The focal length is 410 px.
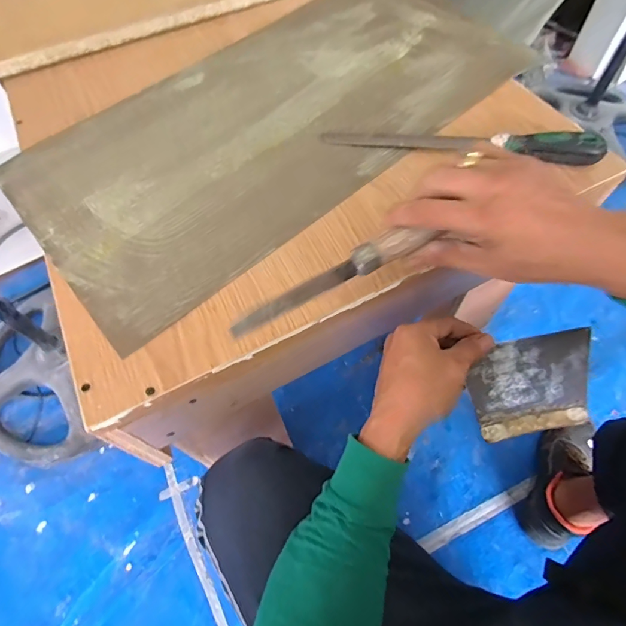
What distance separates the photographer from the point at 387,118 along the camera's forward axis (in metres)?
0.500

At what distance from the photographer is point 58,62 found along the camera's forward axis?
596 mm

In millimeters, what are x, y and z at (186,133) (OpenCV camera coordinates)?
(-158, -223, 512)

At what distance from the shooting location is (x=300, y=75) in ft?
1.849

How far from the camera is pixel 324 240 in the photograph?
42.1 cm

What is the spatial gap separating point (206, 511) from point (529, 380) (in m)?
0.358

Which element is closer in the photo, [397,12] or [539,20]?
[397,12]

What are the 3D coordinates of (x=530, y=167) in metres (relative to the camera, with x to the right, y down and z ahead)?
(0.166, -0.111, 0.313)

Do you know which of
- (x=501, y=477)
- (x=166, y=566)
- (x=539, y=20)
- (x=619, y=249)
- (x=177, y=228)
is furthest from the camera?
(x=539, y=20)

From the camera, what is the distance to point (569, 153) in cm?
44.4

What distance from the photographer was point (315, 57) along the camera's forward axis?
58.0 cm

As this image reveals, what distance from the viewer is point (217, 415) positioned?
1.784ft

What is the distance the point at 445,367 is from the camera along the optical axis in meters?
0.364

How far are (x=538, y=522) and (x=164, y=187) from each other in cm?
86.7

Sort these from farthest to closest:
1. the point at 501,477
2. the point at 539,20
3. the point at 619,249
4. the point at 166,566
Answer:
1. the point at 539,20
2. the point at 501,477
3. the point at 166,566
4. the point at 619,249

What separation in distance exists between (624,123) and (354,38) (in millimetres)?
1266

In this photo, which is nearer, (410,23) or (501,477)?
(410,23)

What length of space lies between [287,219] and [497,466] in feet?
2.508

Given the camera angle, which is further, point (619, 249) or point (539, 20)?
point (539, 20)

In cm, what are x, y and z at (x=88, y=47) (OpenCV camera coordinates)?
(-33.0, -39.1, 60.5)

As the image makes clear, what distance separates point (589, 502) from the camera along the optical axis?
27.97 inches

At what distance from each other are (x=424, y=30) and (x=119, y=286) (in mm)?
550

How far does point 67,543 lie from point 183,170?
2.728 feet
